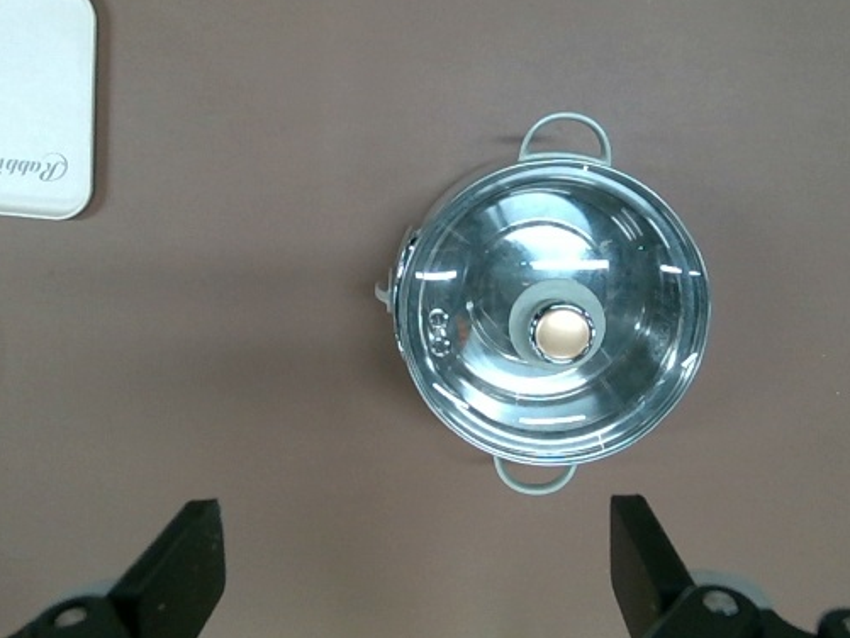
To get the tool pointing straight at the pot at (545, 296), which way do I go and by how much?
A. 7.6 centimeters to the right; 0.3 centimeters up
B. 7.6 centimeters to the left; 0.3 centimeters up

A.

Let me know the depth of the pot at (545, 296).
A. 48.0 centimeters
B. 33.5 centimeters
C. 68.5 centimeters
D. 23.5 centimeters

A.

